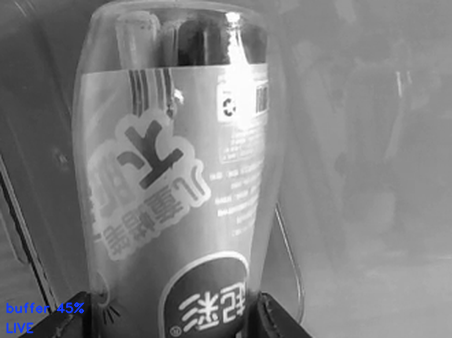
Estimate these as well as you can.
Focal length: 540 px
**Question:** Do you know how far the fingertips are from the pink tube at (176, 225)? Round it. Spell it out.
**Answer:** Four centimetres

